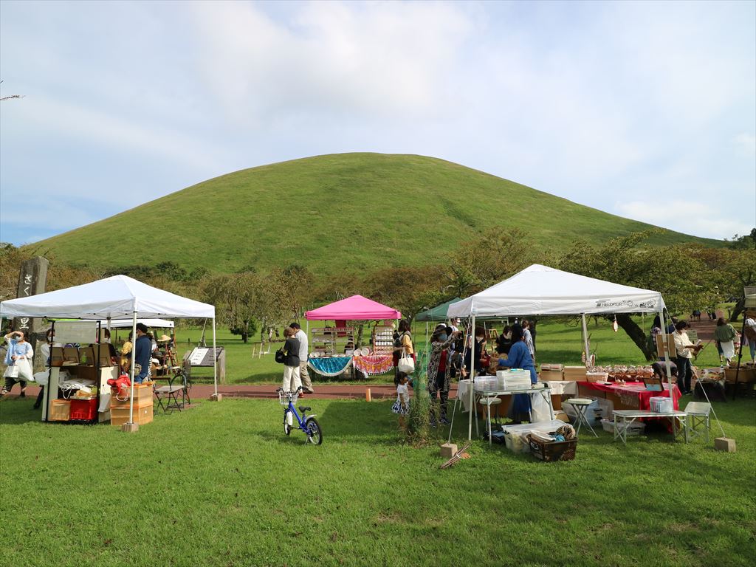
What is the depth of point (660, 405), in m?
7.379
